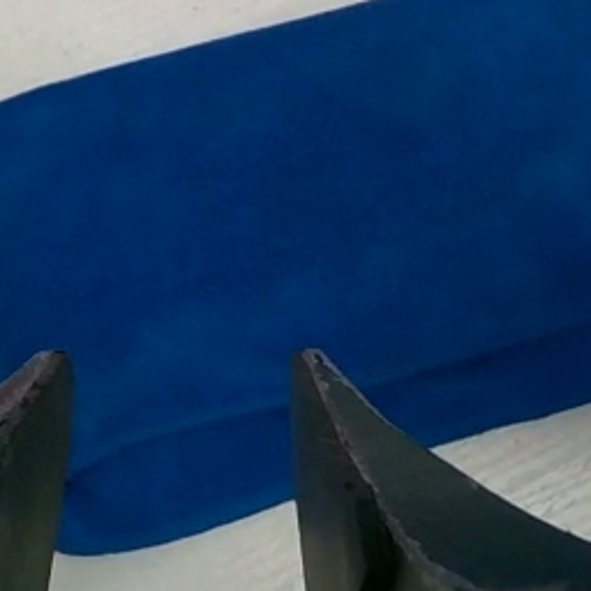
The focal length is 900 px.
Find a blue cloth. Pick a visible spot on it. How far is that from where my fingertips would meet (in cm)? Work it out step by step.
Where the fingertips would meet: pixel (182, 361), depth ≈ 14.8 cm
Blue cloth: pixel (372, 183), depth ≈ 32.1 cm
Ahead = object depth − fingertip depth = 32.1 − 14.8 = 17.3 cm
Right of the fingertips ≈ 5.8 cm
Down from the fingertips ≈ -3.5 cm
Straight-line distance = √(ahead² + right² + down²) = √(17.3² + 5.8² + (-3.5)²) = 18.6 cm
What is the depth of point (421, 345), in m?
0.310
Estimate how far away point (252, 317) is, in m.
0.310
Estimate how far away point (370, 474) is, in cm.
9.1
